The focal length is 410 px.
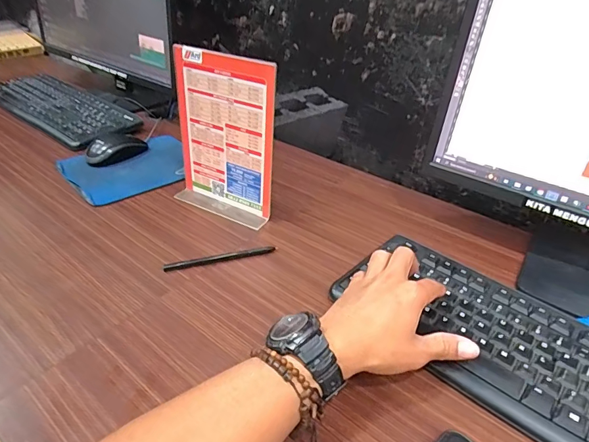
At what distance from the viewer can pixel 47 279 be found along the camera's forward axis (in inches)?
17.06

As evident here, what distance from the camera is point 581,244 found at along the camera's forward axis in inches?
22.17

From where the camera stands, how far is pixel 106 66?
0.919 m

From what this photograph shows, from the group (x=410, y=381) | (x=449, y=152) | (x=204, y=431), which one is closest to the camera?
(x=204, y=431)

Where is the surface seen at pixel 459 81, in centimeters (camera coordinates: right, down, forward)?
(19.4, -16.4, 49.0)

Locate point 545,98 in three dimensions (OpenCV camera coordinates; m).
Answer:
(0.271, -0.132, 0.455)

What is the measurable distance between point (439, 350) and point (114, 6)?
89.8 cm

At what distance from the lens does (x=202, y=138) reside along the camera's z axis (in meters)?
0.565

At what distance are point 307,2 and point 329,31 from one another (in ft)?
0.212

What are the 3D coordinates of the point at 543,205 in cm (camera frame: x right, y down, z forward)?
(28.9, -1.8, 48.8)

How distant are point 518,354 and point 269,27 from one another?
661 mm

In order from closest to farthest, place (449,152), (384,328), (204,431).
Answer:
(204,431) < (384,328) < (449,152)

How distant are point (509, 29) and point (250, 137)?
1.021ft

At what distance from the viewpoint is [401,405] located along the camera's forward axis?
353 mm

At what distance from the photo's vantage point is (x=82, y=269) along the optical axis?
1.510ft

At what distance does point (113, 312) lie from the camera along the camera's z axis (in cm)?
40.9

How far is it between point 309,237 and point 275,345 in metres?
0.266

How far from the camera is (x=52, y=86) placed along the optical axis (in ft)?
3.041

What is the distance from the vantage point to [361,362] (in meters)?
0.318

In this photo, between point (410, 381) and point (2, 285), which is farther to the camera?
point (2, 285)

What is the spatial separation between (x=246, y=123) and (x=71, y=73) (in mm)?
974

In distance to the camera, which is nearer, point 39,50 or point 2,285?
point 2,285

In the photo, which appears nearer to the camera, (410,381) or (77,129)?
(410,381)
